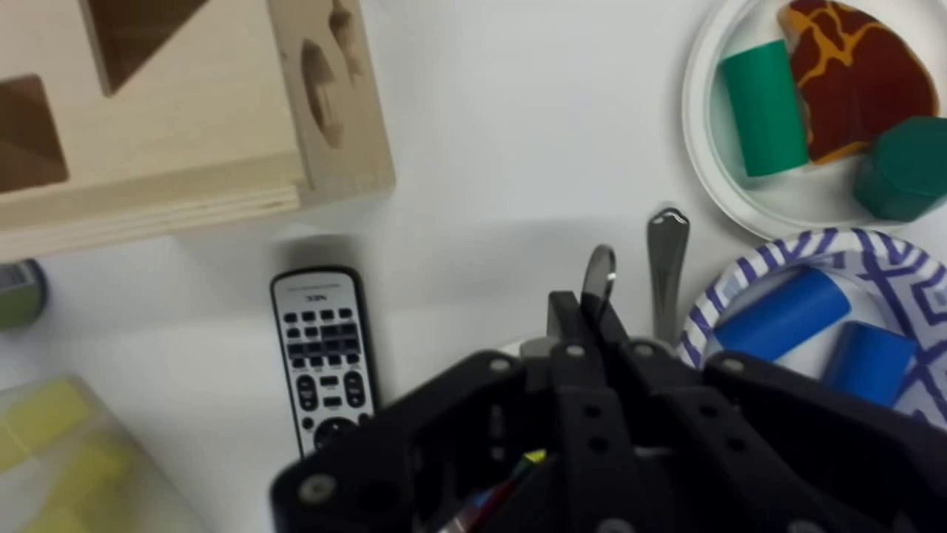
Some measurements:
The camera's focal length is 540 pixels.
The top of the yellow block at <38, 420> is 49 millimetres above the table.
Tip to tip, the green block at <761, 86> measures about 60 millimetres.
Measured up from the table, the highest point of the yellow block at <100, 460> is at 55 millimetres.
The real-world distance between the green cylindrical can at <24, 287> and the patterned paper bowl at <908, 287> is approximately 481 millimetres.
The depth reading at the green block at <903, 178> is 245 millimetres.
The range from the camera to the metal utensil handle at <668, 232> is 298 millimetres.
